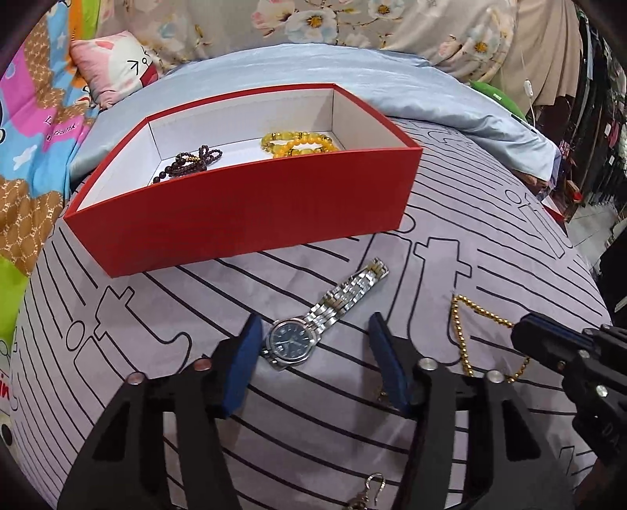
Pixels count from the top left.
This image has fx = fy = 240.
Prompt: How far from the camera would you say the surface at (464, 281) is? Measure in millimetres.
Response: Relative to the camera, the surface at (464, 281) sits at a depth of 141 millimeters.

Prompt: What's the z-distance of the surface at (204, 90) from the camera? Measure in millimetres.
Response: In camera coordinates, the surface at (204, 90) has a depth of 338 millimeters.

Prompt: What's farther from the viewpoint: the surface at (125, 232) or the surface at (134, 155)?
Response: Of the surface at (125, 232) and the surface at (134, 155), the one with the larger depth is the surface at (134, 155).

